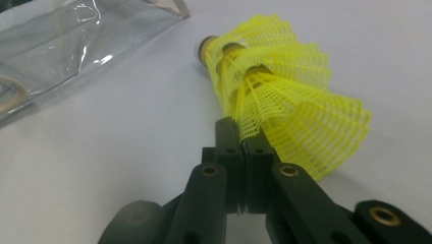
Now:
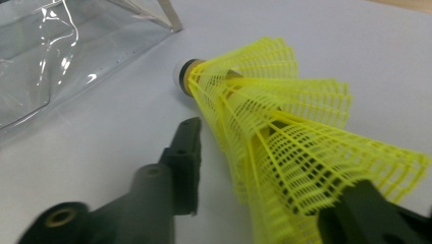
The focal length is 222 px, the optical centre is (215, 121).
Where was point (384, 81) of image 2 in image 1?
[362, 56]
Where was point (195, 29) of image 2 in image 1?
[200, 16]
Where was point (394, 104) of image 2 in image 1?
[367, 75]
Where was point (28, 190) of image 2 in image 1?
[61, 138]
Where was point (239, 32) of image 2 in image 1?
[239, 17]
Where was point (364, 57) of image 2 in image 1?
[348, 36]
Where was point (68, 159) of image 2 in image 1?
[91, 117]
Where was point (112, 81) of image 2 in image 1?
[128, 59]
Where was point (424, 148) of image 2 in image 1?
[384, 109]
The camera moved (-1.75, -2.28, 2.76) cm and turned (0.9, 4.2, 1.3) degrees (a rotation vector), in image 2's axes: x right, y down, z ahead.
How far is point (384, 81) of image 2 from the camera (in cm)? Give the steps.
Match in image 1: (362, 56)
Lens distortion: small
Without the rotation = (362, 56) rotated by (-0.9, -4.2, -1.3) degrees = (338, 60)
Parallax in x = 338 - 384 = -46 px
Pixels from centre = 338 - 215 = 123 px
Depth = (focal length × move right - pixels from centre × move ahead) / parallax = (222 × (-1.75) - 123 × 2.76) / (-46) = (-388.5 - 339.48) / (-46) = -727.98 / (-46) = 15.8 cm
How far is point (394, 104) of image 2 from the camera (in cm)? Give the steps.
Match in image 1: (367, 75)
Lens distortion: small
Without the rotation = (367, 75) rotated by (-0.9, -4.2, -1.3) degrees = (343, 78)
Parallax in x = 343 - 394 = -51 px
Pixels from centre = 343 - 215 = 128 px
Depth = (focal length × move right - pixels from centre × move ahead) / parallax = (222 × (-1.75) - 128 × 2.76) / (-51) = (-388.5 - 353.28) / (-51) = -741.78 / (-51) = 14.5 cm
